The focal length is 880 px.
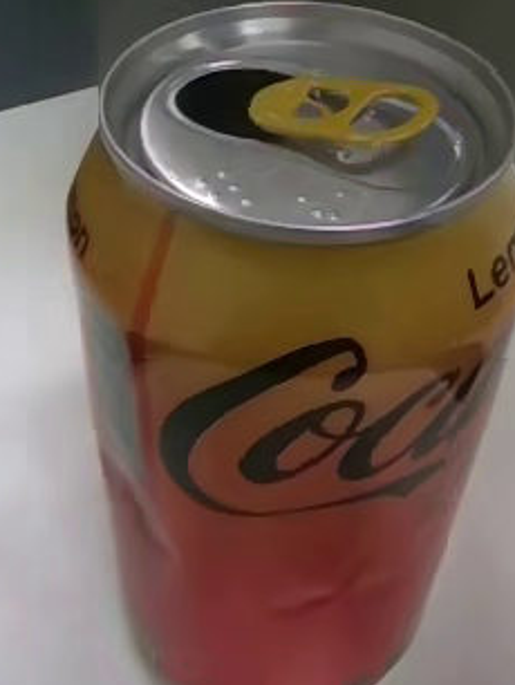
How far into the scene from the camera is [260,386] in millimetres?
105

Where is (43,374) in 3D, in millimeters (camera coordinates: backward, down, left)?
(-241, 8, 58)

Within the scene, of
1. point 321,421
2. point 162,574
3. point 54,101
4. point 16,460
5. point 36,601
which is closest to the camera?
point 321,421

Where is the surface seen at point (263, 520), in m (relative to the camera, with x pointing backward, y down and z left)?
(-0.125, 0.024, -0.001)

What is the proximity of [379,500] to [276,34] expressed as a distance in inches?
2.71

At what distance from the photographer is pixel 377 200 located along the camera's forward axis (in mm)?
101

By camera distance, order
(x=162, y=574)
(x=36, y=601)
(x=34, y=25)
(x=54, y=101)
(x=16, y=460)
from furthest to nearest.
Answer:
(x=34, y=25), (x=54, y=101), (x=16, y=460), (x=36, y=601), (x=162, y=574)

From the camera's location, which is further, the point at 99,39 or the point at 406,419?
the point at 99,39

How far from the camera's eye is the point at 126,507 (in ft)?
0.480

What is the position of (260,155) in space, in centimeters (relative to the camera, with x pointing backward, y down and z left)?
(-10.7, -2.3, 0.0)

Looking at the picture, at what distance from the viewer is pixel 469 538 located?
8.32 inches

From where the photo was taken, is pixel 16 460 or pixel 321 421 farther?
pixel 16 460

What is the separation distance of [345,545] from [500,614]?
0.275 feet

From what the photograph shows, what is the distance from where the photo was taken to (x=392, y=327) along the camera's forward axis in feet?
0.334

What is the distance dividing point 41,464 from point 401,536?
4.42 inches

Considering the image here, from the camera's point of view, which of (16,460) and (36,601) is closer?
(36,601)

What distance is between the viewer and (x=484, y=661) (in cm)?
19.3

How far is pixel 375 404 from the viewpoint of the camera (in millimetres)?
108

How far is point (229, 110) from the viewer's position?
0.370ft

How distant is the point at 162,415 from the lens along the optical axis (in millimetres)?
116

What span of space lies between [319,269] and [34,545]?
135 millimetres

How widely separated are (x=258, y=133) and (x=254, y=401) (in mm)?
34
